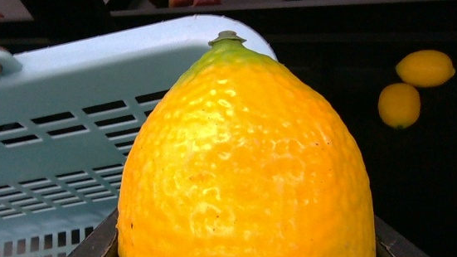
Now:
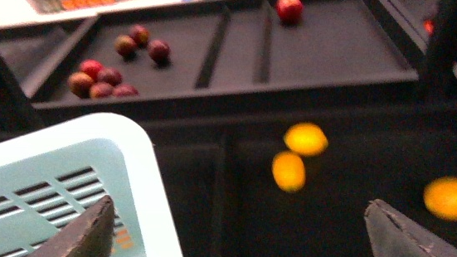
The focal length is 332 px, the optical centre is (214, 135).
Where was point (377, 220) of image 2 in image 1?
on the gripper
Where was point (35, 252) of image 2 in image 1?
on the gripper
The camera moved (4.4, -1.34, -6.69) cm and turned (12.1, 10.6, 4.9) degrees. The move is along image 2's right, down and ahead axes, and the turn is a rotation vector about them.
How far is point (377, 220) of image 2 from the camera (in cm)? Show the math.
Same point in image 1: it moves with the camera, so can't triangulate
Depth ≈ 9.4 cm
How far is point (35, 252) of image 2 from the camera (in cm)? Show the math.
Same point in image 1: it moves with the camera, so can't triangulate
Depth ≈ 7.3 cm
